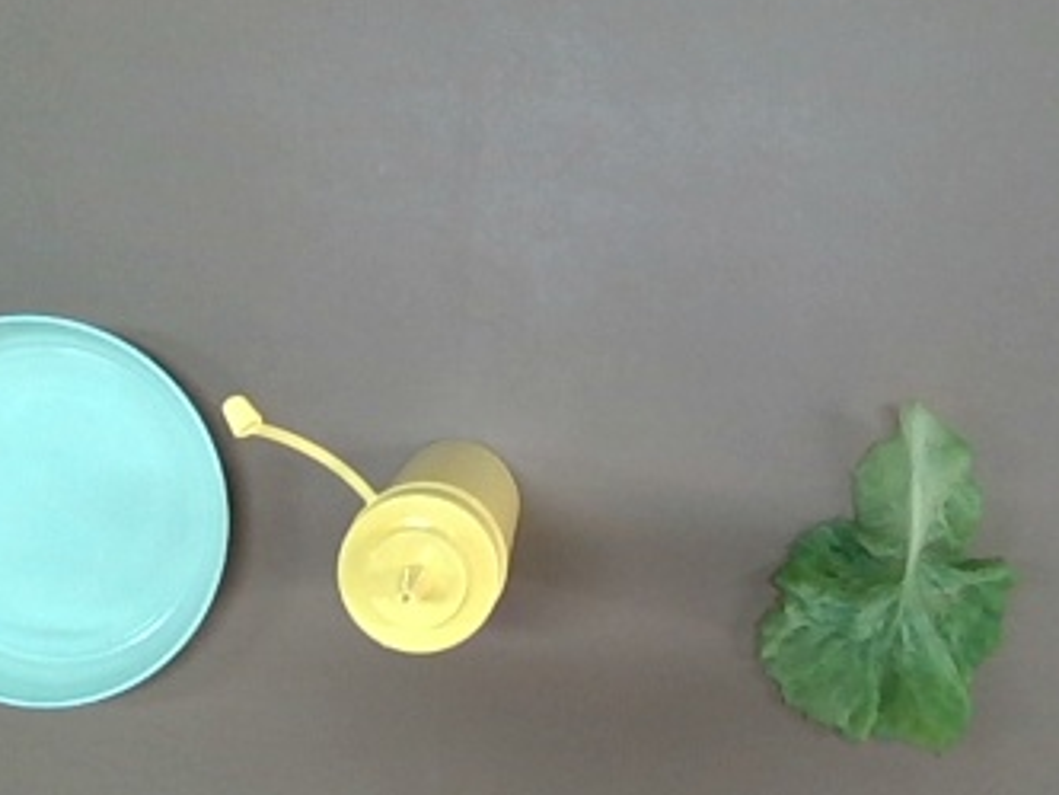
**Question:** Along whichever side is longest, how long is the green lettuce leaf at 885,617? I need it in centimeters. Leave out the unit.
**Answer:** 15.8

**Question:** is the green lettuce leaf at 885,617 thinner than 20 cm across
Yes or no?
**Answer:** yes

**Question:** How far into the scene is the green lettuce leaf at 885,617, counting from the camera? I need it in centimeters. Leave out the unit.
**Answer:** 60.3

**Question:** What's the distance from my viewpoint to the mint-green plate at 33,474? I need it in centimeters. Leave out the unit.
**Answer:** 63.0

